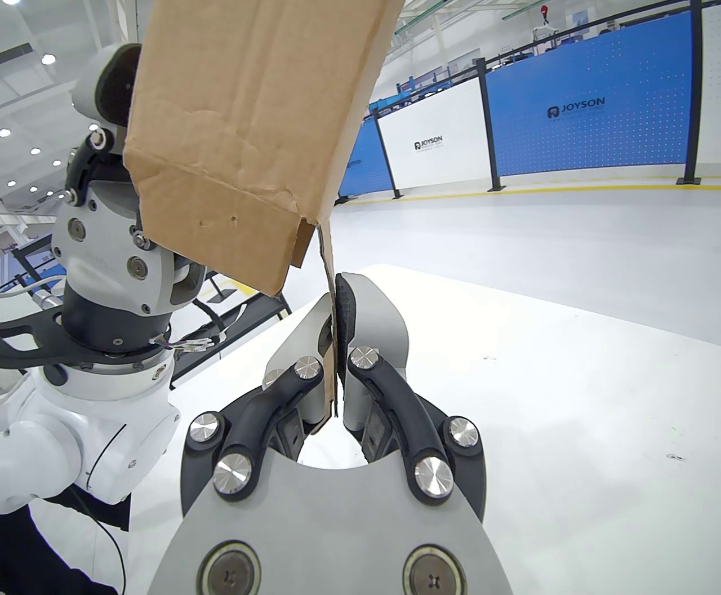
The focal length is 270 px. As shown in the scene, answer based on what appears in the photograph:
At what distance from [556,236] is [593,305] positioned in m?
0.691

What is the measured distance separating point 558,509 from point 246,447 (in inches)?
10.27

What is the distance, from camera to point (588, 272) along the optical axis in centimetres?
128.7

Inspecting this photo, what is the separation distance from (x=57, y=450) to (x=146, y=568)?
0.695 feet

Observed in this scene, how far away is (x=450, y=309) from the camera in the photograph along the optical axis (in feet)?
1.397

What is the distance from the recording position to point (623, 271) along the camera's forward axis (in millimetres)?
1205

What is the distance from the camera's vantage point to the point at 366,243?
266.2 cm

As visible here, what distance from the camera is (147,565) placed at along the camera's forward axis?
0.261m

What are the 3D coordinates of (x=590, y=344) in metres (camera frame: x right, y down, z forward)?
(0.283, 0.060, 0.286)

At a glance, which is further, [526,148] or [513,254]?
[526,148]

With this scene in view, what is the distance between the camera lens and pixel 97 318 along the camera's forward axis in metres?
0.147

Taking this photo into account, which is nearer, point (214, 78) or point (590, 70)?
point (214, 78)

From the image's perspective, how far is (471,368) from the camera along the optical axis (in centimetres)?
32.2

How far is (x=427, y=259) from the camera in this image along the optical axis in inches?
77.21

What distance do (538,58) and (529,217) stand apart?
1.226 m

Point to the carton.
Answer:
(242,124)

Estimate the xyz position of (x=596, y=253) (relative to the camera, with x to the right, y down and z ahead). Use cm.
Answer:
(139.9, -20.3, 137.5)

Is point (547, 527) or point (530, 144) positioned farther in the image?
point (530, 144)
